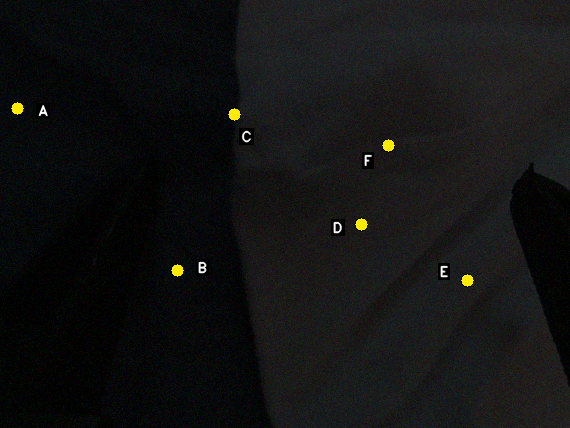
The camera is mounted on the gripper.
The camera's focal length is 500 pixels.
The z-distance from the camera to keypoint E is 148 mm.
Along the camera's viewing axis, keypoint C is 125 mm out.
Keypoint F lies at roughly 132 mm from the camera.
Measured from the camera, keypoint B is 121 mm away.
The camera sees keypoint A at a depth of 109 mm.
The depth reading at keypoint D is 138 mm.
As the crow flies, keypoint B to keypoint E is 84 mm.
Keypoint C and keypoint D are 45 mm apart.
